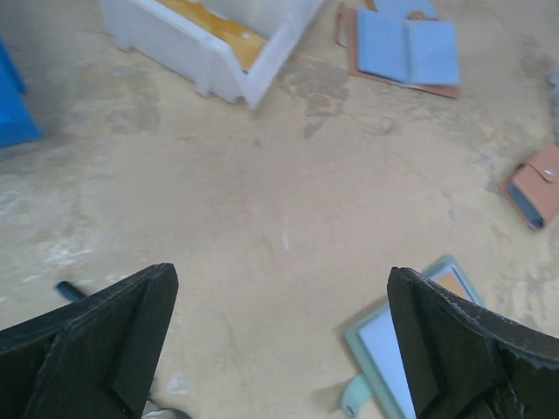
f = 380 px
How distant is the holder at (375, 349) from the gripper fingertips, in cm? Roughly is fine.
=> approximately 23 centimeters
